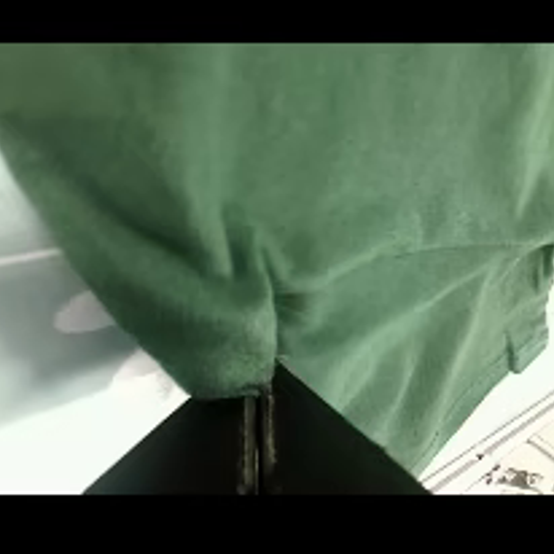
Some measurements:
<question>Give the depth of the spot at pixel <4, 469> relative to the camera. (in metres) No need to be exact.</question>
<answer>Somewhere near 0.14 metres.</answer>
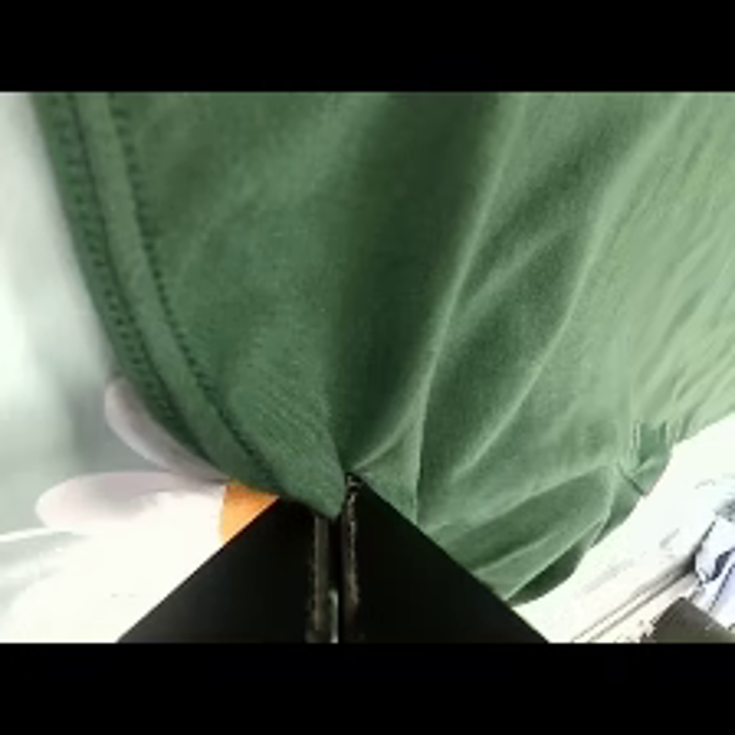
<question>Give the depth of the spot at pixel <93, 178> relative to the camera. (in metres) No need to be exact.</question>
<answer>Somewhere near 0.09 metres.</answer>
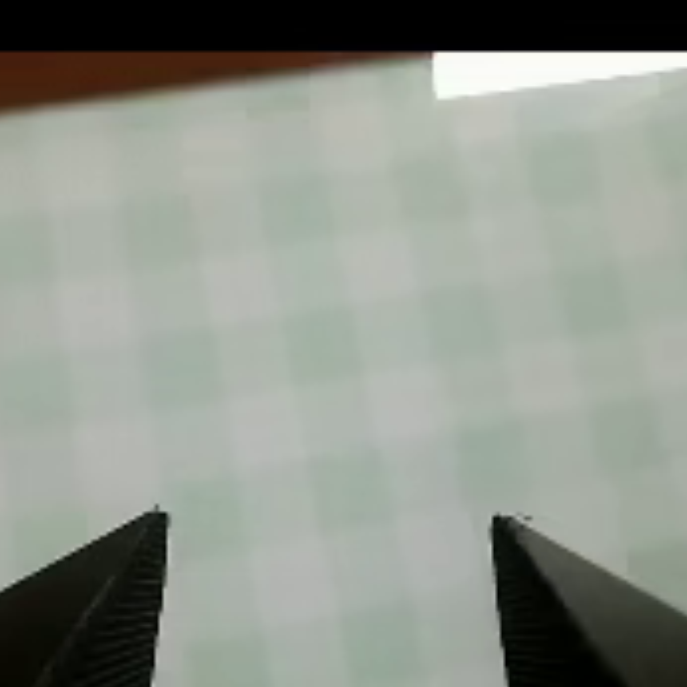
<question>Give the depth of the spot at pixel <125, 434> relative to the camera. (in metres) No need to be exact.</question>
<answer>Somewhere near 0.50 metres.</answer>
